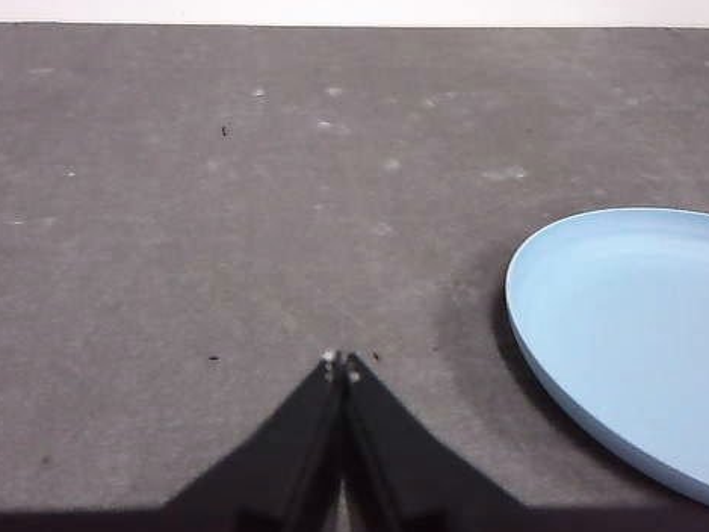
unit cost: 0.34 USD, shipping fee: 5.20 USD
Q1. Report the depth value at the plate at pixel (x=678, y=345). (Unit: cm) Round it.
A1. ~33 centimetres

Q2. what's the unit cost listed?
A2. The unit cost is 0.34 USD.

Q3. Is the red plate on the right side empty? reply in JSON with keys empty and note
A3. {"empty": null, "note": "The plate on the right is light blue, not red, and it's cut off by the frame; the part in view is empty."}

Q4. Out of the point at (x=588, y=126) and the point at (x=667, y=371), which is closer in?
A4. The point at (x=667, y=371)

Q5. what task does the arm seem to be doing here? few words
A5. Unclear, nothing being held or moved

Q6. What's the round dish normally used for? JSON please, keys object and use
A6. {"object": "plate", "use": "holding or serving food"}

